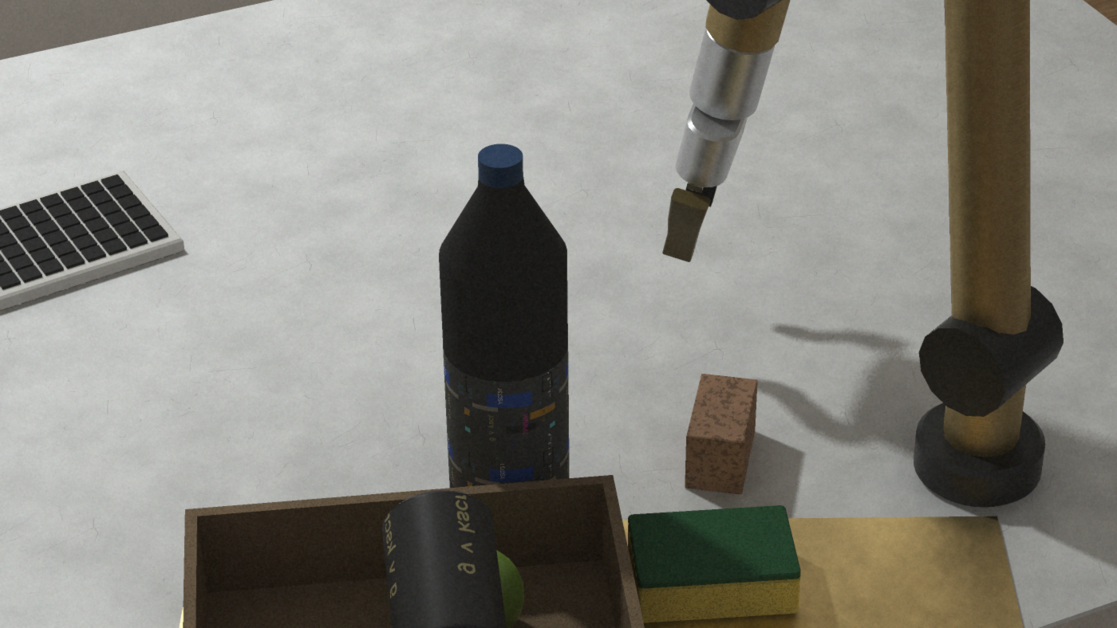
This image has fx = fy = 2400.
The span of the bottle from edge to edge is 0.3ft.
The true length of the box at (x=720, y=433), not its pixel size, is 0.3ft.
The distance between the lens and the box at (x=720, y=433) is 5.8ft.
